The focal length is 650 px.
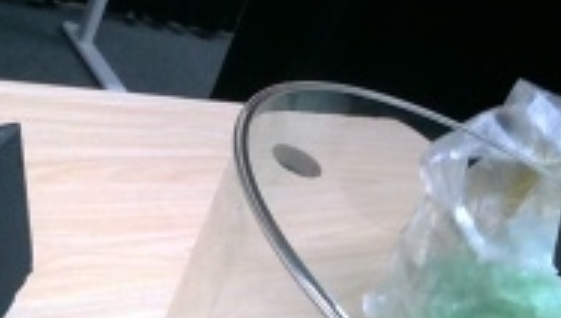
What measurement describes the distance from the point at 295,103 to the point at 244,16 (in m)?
1.62

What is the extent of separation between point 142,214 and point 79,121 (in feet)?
0.32

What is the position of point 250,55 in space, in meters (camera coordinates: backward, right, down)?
(-1.817, -0.088, -0.292)

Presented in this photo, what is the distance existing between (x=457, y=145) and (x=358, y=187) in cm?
3.2

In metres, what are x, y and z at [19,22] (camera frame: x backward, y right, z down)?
(-2.308, -0.963, -0.502)

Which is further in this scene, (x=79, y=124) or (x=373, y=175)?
(x=79, y=124)

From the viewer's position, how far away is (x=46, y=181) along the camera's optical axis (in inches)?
14.64

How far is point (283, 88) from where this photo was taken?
181mm

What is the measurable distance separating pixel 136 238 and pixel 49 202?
0.172 feet

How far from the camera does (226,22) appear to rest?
9.994 ft

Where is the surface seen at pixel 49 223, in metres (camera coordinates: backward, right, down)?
(-0.344, -0.124, 0.034)

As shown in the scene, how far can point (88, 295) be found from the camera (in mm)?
314

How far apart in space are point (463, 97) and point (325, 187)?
147.4 cm

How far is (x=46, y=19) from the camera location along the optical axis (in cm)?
243.2

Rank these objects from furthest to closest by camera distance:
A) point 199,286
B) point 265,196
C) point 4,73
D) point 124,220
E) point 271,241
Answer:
point 4,73 > point 124,220 > point 265,196 > point 199,286 > point 271,241

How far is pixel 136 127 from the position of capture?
0.47 metres

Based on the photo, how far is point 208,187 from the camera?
45.0cm

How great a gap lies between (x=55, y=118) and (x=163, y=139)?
0.08 metres

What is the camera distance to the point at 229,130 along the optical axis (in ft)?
1.77

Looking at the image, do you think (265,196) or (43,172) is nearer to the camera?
(265,196)

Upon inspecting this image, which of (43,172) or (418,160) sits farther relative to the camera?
(43,172)

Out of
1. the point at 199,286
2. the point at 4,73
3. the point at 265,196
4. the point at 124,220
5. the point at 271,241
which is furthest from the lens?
the point at 4,73

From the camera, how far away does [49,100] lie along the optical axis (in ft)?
1.47
